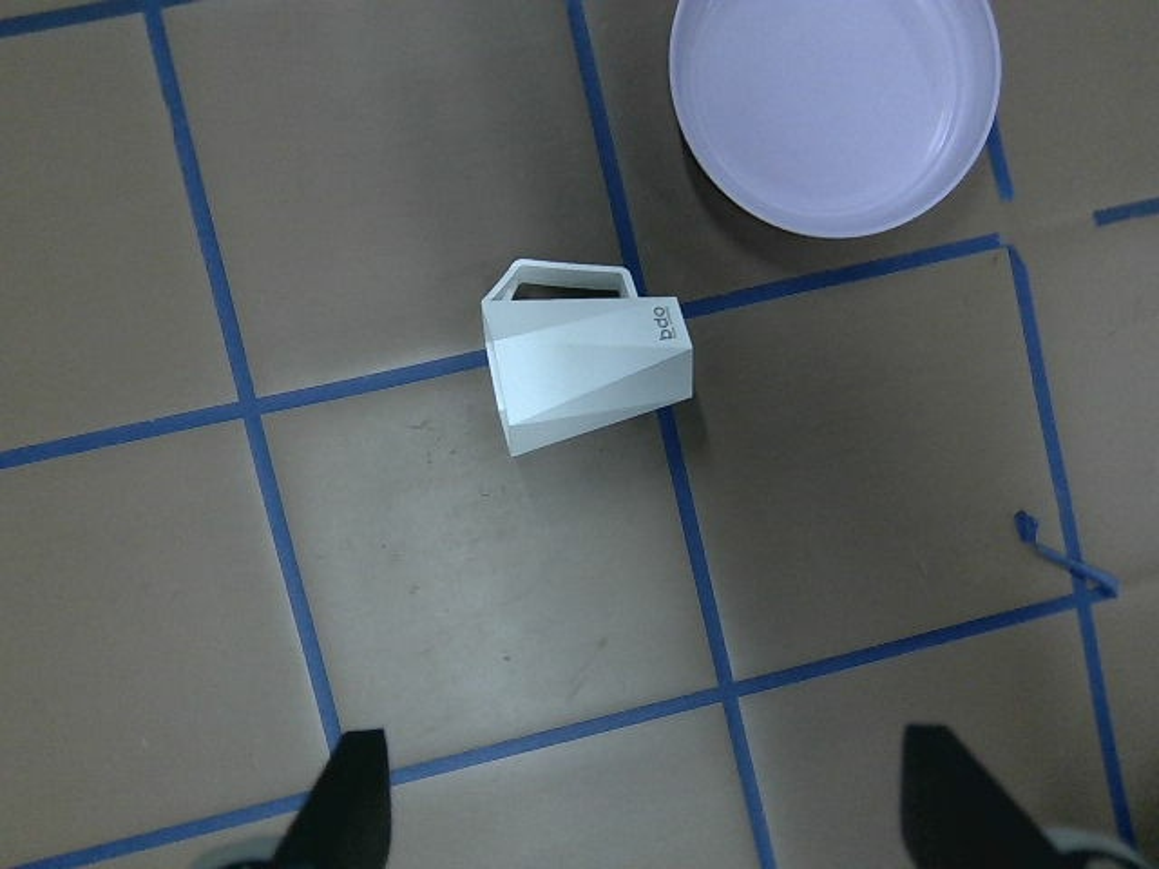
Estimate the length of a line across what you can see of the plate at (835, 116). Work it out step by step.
Actual span ≈ 18.7 cm
Edges: (680, 118), (993, 118)
Span in pixels = 993 − 680 = 313 px
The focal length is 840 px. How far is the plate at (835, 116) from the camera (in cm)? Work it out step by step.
Depth = focal length × actual span ÷ span in pixels = 840 × 18.7 ÷ 313 = 50.2 cm
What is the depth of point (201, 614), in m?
0.497
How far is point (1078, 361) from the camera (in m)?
0.536
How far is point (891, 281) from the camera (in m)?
0.522
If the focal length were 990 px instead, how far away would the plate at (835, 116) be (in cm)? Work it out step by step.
Depth = focal length × actual span ÷ span in pixels = 990 × 18.7 ÷ 313 = 59.1 cm
